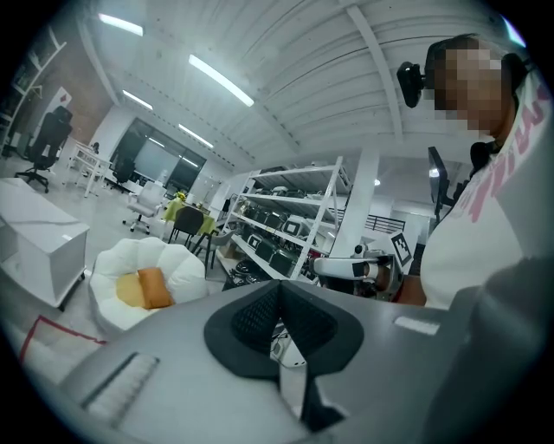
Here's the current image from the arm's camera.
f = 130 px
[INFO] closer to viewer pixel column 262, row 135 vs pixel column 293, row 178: Pixel column 293, row 178
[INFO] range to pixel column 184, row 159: 4.35 m
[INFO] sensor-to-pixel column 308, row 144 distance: 2.44 m
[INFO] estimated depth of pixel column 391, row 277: 0.16 m
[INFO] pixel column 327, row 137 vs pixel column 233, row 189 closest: Pixel column 327, row 137
